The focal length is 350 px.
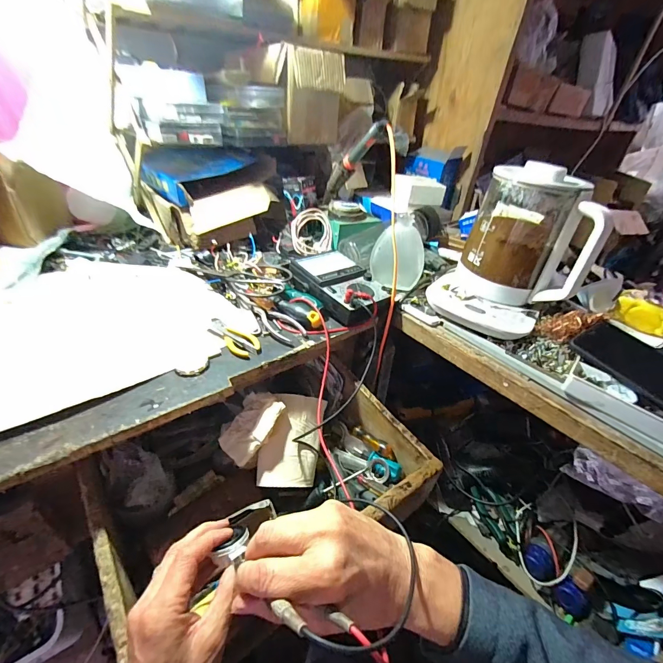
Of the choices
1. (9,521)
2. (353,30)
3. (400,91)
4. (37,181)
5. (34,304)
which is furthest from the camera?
(400,91)

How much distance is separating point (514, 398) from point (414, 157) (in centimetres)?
79.0

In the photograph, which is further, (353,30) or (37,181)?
(353,30)

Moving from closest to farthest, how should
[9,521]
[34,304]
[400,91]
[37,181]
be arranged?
[9,521] < [34,304] < [37,181] < [400,91]

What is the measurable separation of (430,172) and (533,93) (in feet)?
1.14

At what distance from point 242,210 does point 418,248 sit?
14.01 inches

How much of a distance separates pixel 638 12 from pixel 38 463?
1.96m

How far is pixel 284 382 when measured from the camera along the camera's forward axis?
0.64 meters

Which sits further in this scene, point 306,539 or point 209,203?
point 209,203

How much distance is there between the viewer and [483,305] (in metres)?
0.56

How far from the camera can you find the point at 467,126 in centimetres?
95.9

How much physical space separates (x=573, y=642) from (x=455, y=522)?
0.47 meters

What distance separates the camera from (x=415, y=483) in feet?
1.48

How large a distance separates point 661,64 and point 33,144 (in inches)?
79.13

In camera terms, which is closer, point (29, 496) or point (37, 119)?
point (29, 496)

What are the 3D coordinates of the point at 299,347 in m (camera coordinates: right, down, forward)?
(-0.047, 0.023, 0.514)

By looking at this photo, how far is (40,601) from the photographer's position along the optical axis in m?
0.65

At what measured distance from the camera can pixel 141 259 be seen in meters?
0.65

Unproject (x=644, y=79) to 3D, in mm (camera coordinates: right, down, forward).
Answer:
(1178, -946, 1315)

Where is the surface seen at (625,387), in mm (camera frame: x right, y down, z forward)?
(354, 68, 421)

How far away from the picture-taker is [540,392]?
0.46 m

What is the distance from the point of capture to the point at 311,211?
2.362ft

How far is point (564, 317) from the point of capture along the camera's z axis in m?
0.50
